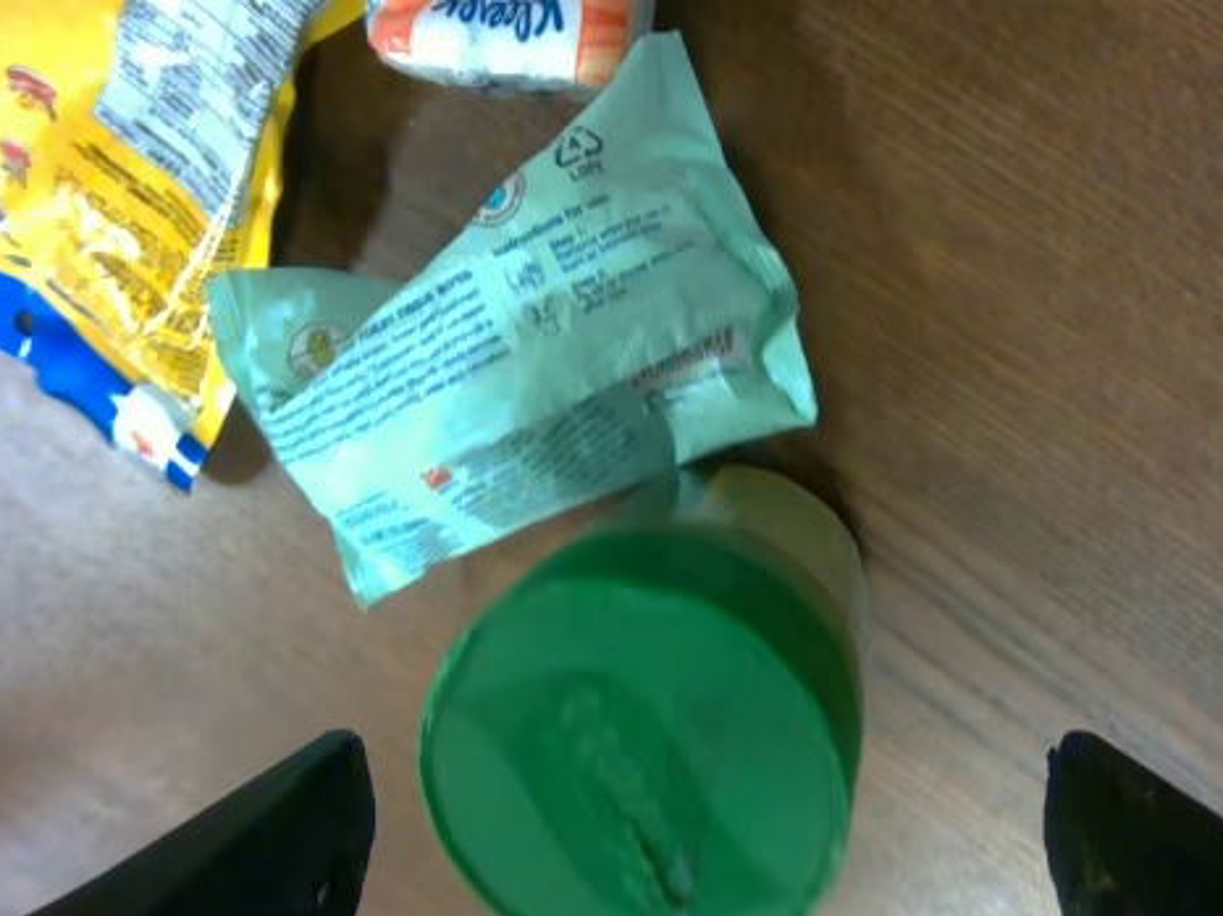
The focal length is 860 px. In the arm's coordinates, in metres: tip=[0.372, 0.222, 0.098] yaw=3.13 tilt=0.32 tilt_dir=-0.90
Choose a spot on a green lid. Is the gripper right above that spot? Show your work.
Green lid: pixel (641, 720)
Where the gripper would land: (730, 694)
Error right in the image ≈ -0.013 m
Error up in the image ≈ -0.005 m
Image right, in the arm's axes = (cos(yaw), sin(yaw)) = (cos(3.13), sin(3.13)) = (-1.000, 0.012)
Image up, in the arm's axes = (-sin(yaw), cos(yaw)) = (-0.012, -1.000)
Move = error right × image right + error up × image up = -0.013 × (-1.000, 0.012) + (-0.005) × (-0.012, -1.000) = (0.013, 0.005) m
New position = tip + move = (0.372, 0.222) + (0.013, 0.005) = (0.385, 0.227) m
Length of the move = √(0.013² + 0.005²) = 0.014 m
Lined up (within 0.02 m)? 0.014 < 0.02, so yes
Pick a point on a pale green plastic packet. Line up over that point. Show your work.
Pale green plastic packet: pixel (473, 395)
Where the gripper would land: (730, 694)
Error right in the image ≈ -0.055 m
Error up in the image ≈ 0.036 m
Image right, in the arm's axes = (cos(yaw), sin(yaw)) = (cos(3.13), sin(3.13)) = (-1.000, 0.012)
Image up, in the arm's axes = (-sin(yaw), cos(yaw)) = (-0.012, -1.000)
Move = error right × image right + error up × image up = -0.055 × (-1.000, 0.012) + 0.036 × (-0.012, -1.000) = (0.055, -0.037) m
New position = tip + move = (0.372, 0.222) + (0.055, -0.037) = (0.427, 0.185) m
Length of the move = √(0.055² + (-0.037)²) = 0.066 m
Already lined up (within 0.02 m)? 0.066 ≥ 0.02, so no
